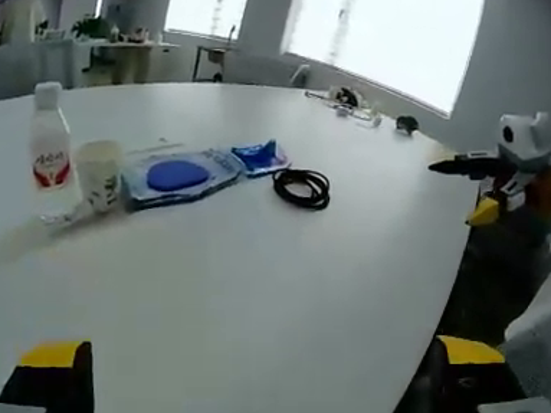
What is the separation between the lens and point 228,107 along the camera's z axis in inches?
38.27

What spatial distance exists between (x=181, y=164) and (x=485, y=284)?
1.756m

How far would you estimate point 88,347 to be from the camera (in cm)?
8.9

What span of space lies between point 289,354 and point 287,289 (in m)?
0.087

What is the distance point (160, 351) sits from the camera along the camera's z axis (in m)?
0.229

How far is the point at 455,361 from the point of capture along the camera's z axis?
78 mm

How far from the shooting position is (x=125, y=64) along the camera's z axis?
3.317 metres

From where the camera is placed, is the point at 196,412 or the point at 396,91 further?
the point at 396,91

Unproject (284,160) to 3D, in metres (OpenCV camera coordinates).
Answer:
(0.019, -0.099, 0.651)

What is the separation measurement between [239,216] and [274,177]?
5.47 inches

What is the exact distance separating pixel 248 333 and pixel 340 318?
0.108m

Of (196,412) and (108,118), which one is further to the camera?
(108,118)

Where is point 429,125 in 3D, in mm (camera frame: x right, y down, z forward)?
(1189, -621, 2069)

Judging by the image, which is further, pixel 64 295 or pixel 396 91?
pixel 396 91

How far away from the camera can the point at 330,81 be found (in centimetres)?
251.4

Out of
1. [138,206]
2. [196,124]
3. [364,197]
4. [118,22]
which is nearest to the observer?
[138,206]

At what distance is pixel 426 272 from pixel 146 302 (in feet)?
1.342

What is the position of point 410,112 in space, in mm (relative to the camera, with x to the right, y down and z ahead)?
(1067, -735, 2143)

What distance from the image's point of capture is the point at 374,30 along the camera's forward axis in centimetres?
214.9

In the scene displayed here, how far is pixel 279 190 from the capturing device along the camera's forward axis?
52.4cm

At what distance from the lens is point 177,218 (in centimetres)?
39.8

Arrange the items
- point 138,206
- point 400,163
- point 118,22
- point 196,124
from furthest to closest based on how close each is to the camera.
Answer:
point 118,22 > point 400,163 > point 196,124 > point 138,206

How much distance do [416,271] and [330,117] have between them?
0.945m
